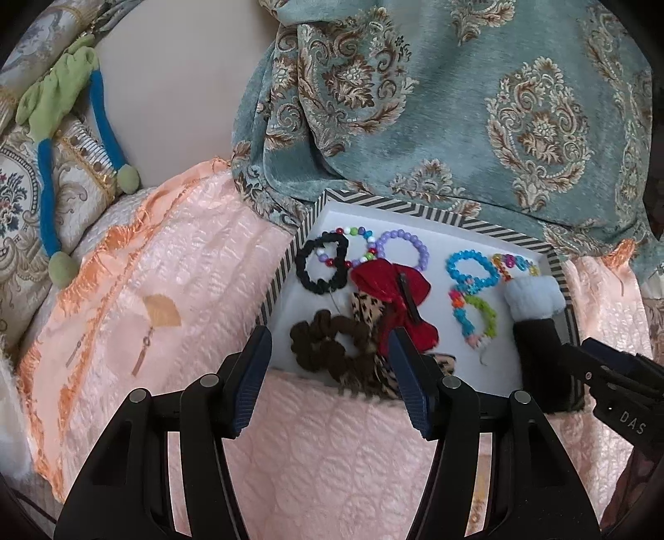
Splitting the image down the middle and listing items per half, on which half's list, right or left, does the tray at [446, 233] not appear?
Left.
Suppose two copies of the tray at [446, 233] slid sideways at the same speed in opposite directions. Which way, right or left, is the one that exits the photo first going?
Right.
